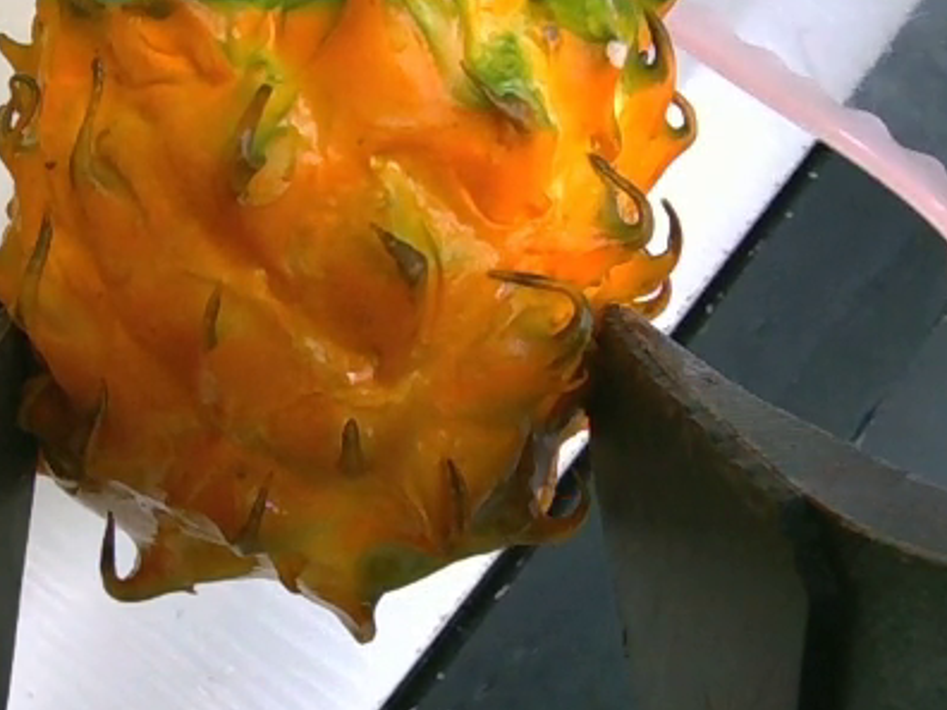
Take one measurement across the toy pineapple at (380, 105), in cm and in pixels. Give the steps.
Physical size ≈ 8.4 cm
Opposite edges: (1, 51), (687, 149)
Size in the image = √((687 − 1)² + (149 − 51)²) = 693 px
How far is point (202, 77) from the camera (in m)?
0.11
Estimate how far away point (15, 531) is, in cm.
12.3
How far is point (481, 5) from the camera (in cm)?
10.9
